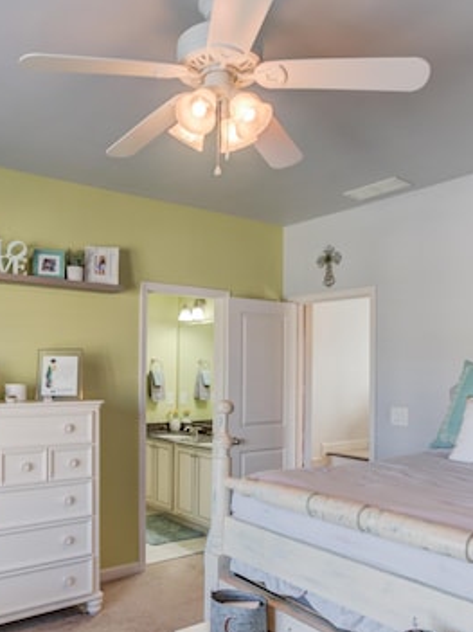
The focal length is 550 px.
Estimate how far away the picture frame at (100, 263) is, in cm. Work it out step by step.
Opposite edges: (103, 246), (103, 284)
Actual size ≈ 24.6 cm
Size in pixels = 284 - 246 = 38 px
Depth = focal length * actual size / size in pixels = 550 * 24.6 / 38 = 356.1 cm
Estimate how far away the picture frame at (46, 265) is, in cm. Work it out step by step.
Opposite edges: (31, 264), (66, 264)
Actual size ≈ 20.9 cm
Size in pixels = 66 - 31 = 35 px
Depth = focal length * actual size / size in pixels = 550 * 20.9 / 35 = 328.4 cm
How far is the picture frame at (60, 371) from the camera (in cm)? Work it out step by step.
Opposite edges: (59, 348), (59, 399)
Actual size ≈ 29.6 cm
Size in pixels = 399 - 348 = 51 px
Depth = focal length * actual size / size in pixels = 550 * 29.6 / 51 = 319.2 cm
